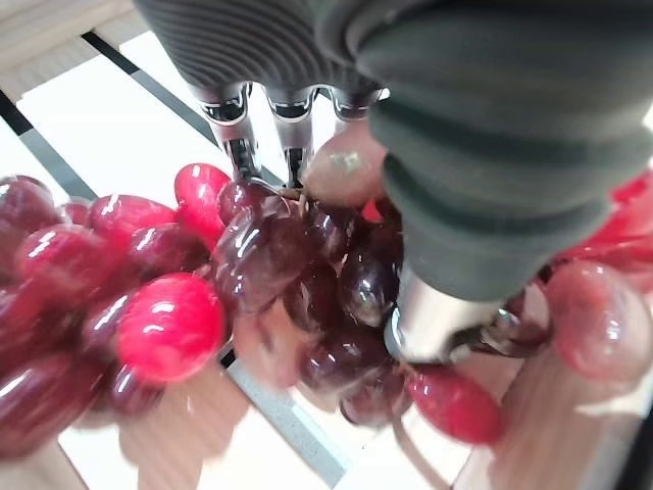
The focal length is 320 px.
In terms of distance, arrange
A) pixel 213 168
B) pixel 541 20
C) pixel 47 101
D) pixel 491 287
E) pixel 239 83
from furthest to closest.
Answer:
pixel 47 101 > pixel 213 168 > pixel 239 83 > pixel 491 287 > pixel 541 20

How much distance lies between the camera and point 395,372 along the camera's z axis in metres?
0.100

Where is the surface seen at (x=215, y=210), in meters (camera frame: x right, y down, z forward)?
(-0.043, -0.020, 0.118)

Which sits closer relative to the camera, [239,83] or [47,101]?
[239,83]

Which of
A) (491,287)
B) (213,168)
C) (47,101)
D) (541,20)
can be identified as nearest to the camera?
(541,20)

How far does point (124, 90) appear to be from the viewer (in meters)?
0.184

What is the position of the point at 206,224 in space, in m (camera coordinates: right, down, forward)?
(-0.047, -0.015, 0.120)

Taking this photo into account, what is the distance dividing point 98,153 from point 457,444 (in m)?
0.207

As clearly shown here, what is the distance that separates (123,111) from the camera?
0.176m

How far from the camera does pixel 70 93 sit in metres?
0.183

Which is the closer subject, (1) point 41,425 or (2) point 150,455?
(1) point 41,425

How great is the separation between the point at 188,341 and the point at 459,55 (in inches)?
3.10

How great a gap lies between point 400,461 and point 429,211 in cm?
9.0

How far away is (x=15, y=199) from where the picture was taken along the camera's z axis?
0.100 meters

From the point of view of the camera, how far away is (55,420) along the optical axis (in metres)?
0.082

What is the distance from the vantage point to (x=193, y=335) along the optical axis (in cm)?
8.0

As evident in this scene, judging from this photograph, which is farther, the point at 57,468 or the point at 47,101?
the point at 47,101

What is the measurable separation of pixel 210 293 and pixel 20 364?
5.0cm

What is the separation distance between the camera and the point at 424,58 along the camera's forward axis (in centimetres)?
4.0

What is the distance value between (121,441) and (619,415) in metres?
0.171

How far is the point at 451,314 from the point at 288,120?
0.090 m

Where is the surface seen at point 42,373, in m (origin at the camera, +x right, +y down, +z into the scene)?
(-0.075, 0.028, 0.082)

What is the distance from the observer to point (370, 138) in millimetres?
91
